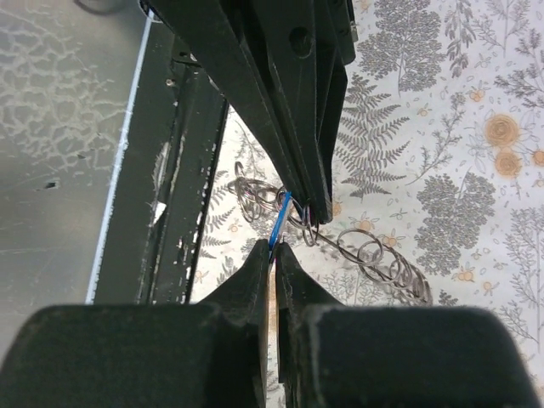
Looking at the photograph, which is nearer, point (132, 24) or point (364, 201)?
point (364, 201)

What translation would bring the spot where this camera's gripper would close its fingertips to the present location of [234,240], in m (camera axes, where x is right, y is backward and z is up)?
(-0.051, -0.269, -0.023)

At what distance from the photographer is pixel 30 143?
1.480 feet

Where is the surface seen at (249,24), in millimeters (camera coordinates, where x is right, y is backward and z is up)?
(-9, -116, 64)

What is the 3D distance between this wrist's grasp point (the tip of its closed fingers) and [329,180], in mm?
43

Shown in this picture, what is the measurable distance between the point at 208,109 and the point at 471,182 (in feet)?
1.109

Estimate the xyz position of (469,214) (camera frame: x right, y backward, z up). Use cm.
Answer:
(23.2, -39.4, -0.8)

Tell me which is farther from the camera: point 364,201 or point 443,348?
point 364,201

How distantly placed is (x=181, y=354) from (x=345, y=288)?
15.40 inches

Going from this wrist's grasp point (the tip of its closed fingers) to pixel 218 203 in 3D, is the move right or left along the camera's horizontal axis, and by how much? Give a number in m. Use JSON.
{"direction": "left", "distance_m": 0.071}

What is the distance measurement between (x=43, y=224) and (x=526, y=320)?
0.614 m

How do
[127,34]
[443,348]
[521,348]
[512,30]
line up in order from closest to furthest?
1. [443,348]
2. [521,348]
3. [512,30]
4. [127,34]

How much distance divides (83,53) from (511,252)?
606 mm

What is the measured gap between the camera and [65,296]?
43.3cm

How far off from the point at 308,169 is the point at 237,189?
0.287 metres

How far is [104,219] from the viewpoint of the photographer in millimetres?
433

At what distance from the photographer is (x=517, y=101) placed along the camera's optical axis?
39.8 centimetres

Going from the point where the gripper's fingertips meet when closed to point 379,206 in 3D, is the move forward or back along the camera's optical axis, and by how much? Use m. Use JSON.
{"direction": "forward", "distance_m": 0.255}

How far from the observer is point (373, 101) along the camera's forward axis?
0.414 meters

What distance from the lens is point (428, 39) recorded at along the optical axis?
0.412 metres

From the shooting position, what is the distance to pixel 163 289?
0.422m

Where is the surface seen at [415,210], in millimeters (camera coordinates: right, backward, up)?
(169, -400, -3)

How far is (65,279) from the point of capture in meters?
0.434

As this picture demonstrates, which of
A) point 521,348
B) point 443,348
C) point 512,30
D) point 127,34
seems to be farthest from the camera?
point 127,34

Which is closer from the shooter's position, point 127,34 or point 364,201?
point 364,201

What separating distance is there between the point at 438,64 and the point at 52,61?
1.688 ft

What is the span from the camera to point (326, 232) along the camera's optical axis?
40.8 cm
